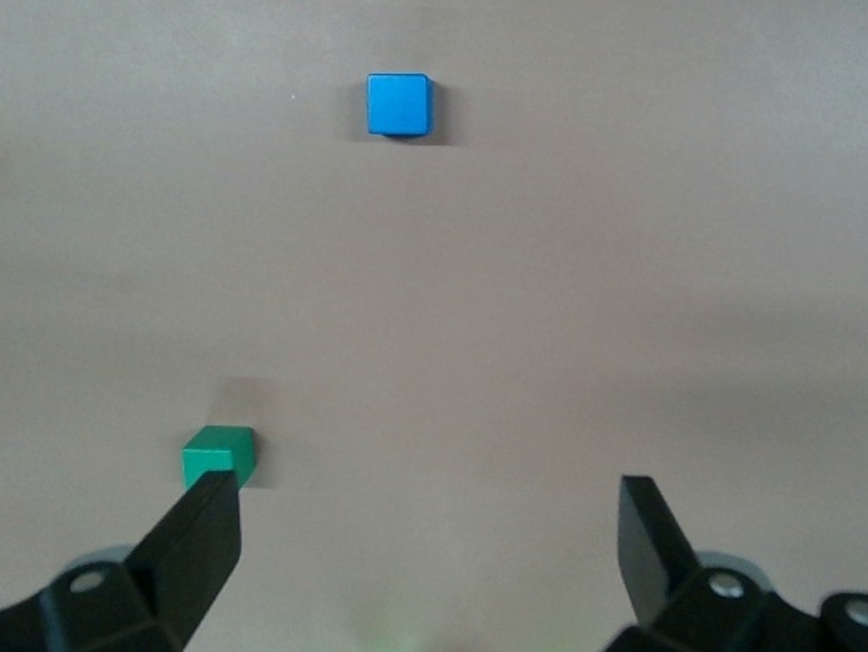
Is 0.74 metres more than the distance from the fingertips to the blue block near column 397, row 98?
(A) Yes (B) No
(A)
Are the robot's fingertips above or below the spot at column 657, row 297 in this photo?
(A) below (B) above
(A)
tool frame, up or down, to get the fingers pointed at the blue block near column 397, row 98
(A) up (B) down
(A)
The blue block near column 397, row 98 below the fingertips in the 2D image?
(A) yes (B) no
(B)
